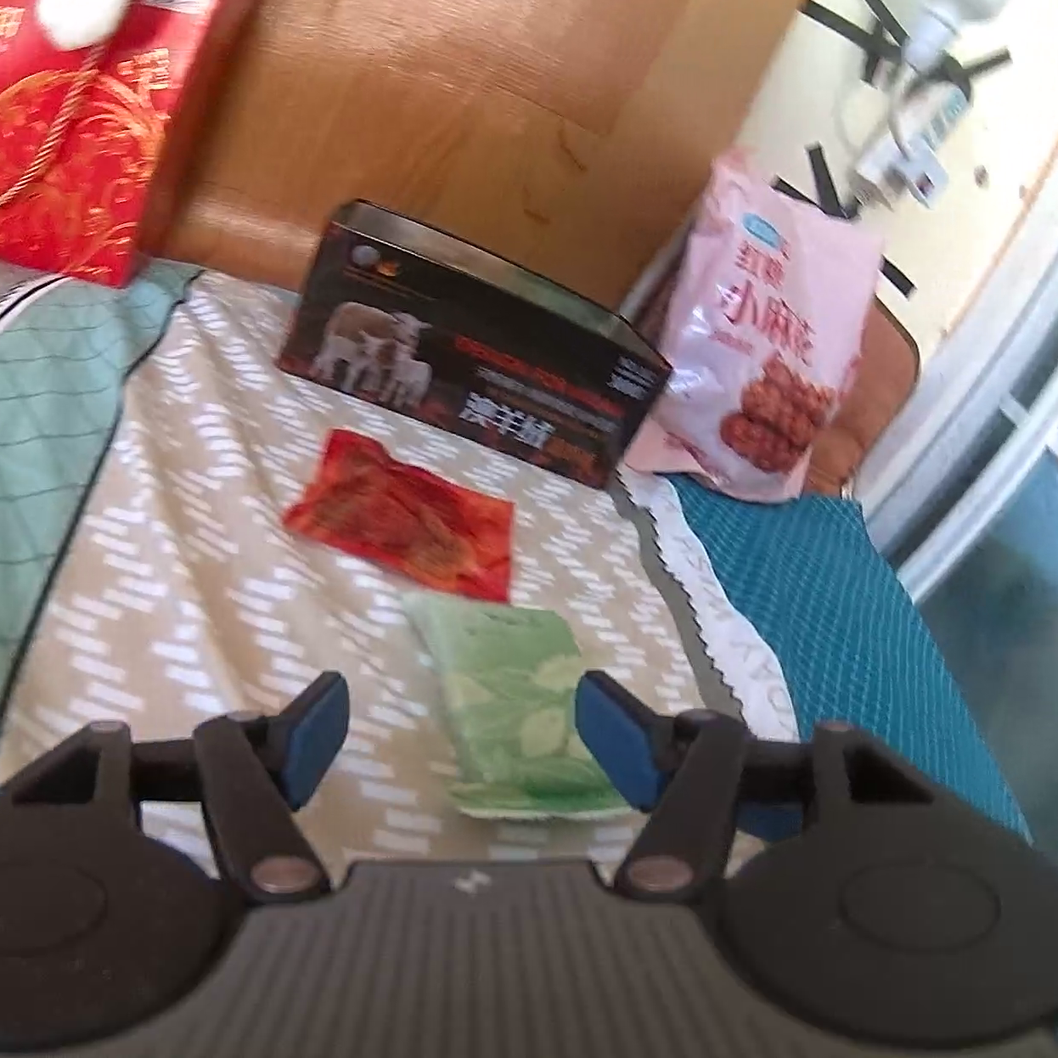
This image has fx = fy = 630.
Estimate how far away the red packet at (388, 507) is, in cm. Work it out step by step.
True span: about 8.8 cm
Edges: (314, 478), (511, 557)
Apparent span = sqrt((511 - 314)^2 + (557 - 478)^2) = 212 px
Distance = focal length * true span / apparent span = 630 * 8.8 / 212 = 26.2 cm
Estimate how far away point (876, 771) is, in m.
0.07
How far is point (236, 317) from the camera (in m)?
0.32
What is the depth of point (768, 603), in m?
0.34
